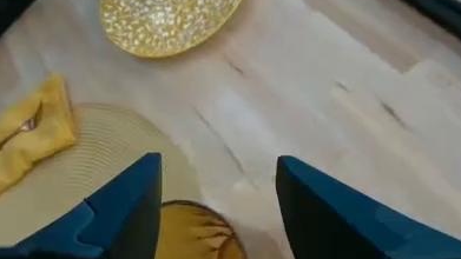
**Question:** Which way, right or left, must a person slide the plate @ (169, 4) in this image to put it in line with the gripper?
**Answer:** right

**Question:** Hey, if I nudge the gripper 0.2 meters forward, are the fingertips going to end up past the plate @ (169, 4)? (yes/no)
**Answer:** no

**Question:** Is the round woven placemat @ (119, 135) to the right of the gripper? (yes/no)
**Answer:** no

